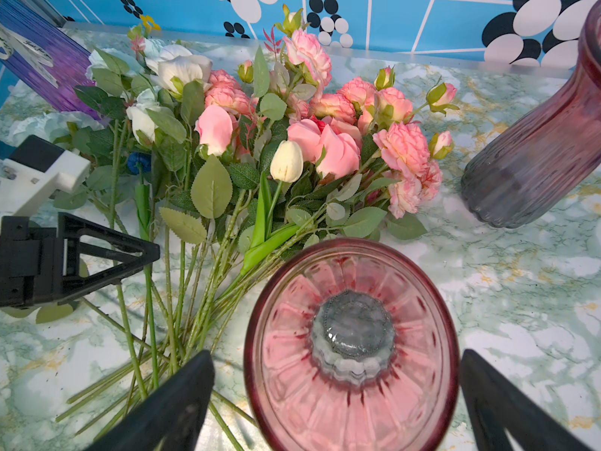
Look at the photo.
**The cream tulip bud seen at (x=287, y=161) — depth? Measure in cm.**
About 28.6 cm.

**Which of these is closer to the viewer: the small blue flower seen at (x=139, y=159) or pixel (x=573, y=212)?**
Pixel (x=573, y=212).

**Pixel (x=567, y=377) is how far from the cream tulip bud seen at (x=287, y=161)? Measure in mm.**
About 392 mm.

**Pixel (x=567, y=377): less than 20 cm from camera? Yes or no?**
no

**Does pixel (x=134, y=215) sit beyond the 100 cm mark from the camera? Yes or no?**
no

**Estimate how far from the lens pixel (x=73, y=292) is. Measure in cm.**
Depth: 23.6 cm.

